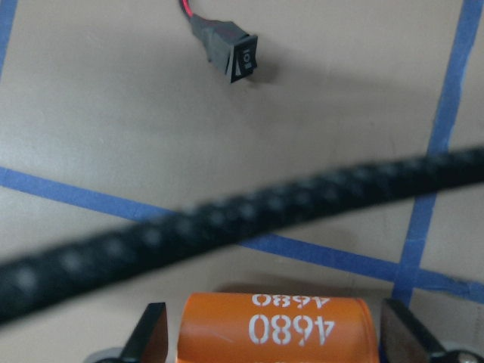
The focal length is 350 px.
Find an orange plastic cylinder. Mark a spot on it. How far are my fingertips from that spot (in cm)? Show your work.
Where the fingertips would meet: at (271, 308), depth ~ 16.0 cm
Orange plastic cylinder: at (234, 328), depth ~ 13.8 cm
Forward = object depth - fingertip depth = 13.8 - 16.0 = -2.2 cm
Right of the fingertips ~ -1.6 cm
Down from the fingertips ~ 0.0 cm
Distance = sqrt(forward**2 + right**2 + down**2) = sqrt((-2.2)**2 + (-1.6)**2 + 0.0**2) = 2.7 cm
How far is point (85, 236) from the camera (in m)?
0.190
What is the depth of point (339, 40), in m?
0.181
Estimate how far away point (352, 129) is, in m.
0.181
